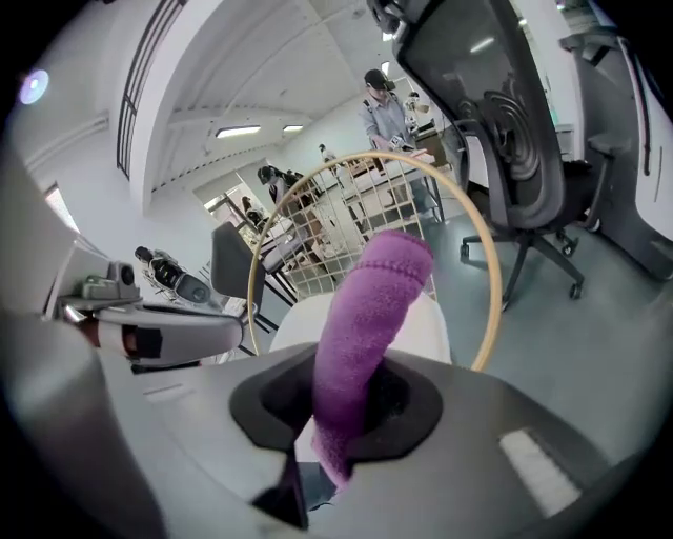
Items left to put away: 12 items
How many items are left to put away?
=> 12 items
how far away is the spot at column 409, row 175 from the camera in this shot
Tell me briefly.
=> Roughly 0.926 metres.
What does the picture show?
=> A gripper holds a purple cloth in front of a round-rimmed basket on a white surface, in a bright room with office chairs, desks and people in the background.
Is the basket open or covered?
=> The basket is open.
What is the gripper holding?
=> A purple cloth
